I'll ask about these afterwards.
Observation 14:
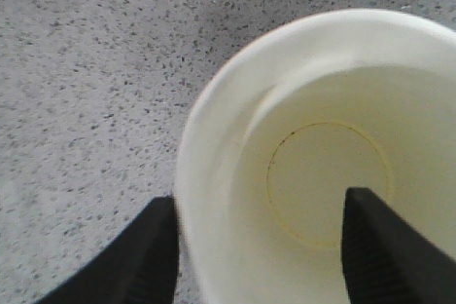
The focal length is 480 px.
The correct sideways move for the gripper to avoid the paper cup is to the left.
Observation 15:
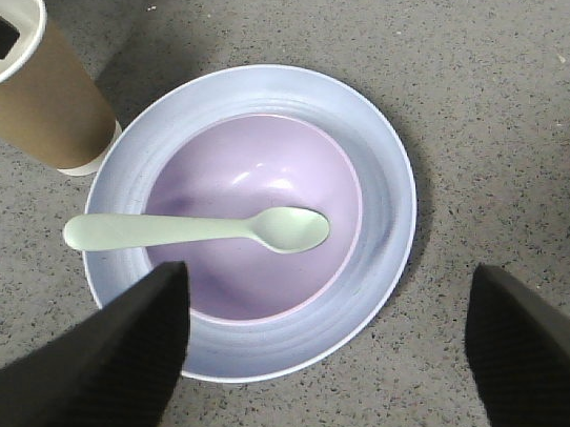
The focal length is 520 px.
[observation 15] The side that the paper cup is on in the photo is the left.
